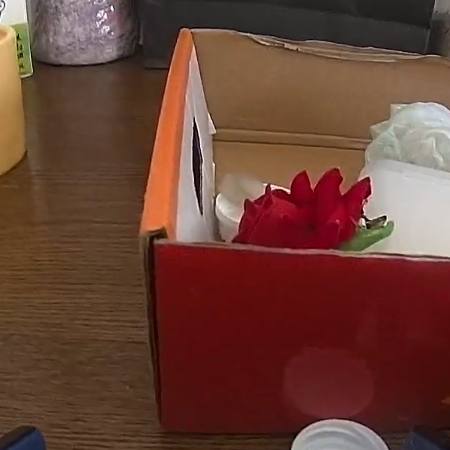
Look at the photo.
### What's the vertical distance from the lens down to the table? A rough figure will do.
5 inches

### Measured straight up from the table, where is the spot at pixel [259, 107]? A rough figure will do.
1 inch

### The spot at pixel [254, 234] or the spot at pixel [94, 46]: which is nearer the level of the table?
the spot at pixel [94, 46]

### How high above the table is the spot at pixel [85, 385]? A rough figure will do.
0 inches

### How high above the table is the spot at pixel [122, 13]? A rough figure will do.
2 inches

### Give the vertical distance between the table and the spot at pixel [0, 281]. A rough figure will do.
0 inches

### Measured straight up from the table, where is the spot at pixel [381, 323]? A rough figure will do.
2 inches

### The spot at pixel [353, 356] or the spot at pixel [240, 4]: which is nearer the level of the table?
the spot at pixel [353, 356]

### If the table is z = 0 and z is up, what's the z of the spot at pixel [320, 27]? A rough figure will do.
2 inches

